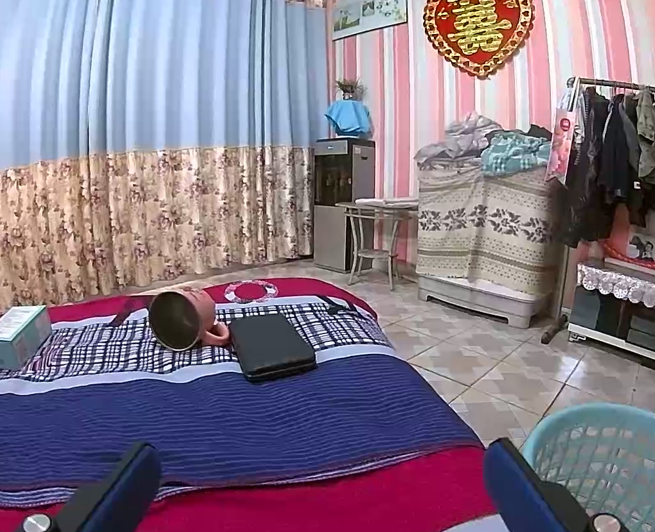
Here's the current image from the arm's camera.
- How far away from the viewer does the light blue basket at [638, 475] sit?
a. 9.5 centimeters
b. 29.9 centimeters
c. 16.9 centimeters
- b. 29.9 centimeters
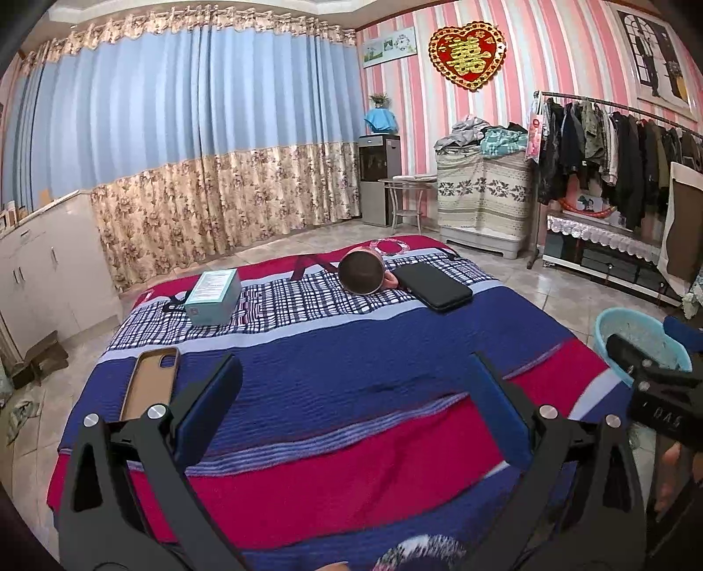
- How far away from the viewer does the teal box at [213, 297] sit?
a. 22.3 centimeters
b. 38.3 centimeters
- b. 38.3 centimeters
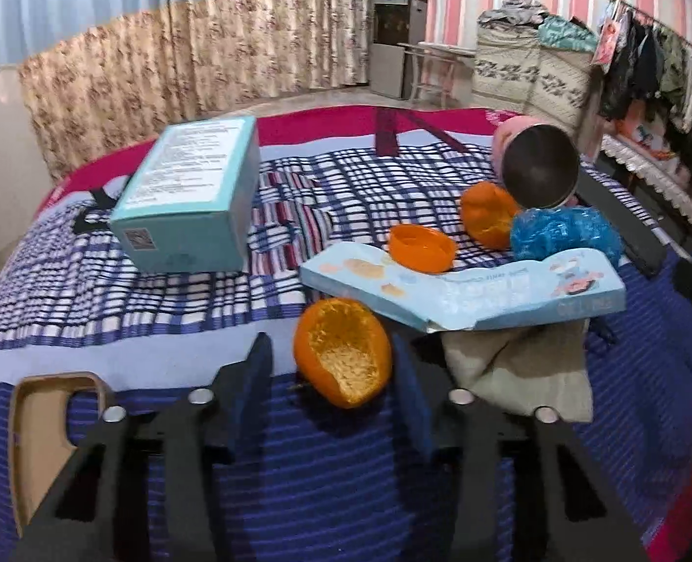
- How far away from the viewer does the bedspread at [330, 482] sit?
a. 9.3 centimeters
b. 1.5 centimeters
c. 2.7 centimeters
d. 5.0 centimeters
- a. 9.3 centimeters
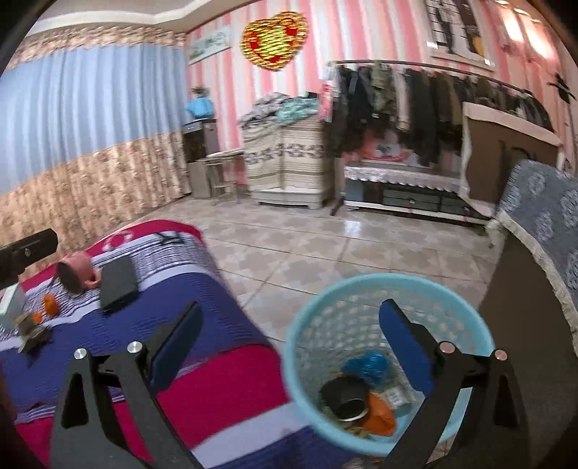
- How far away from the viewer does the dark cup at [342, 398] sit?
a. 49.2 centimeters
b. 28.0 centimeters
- b. 28.0 centimeters
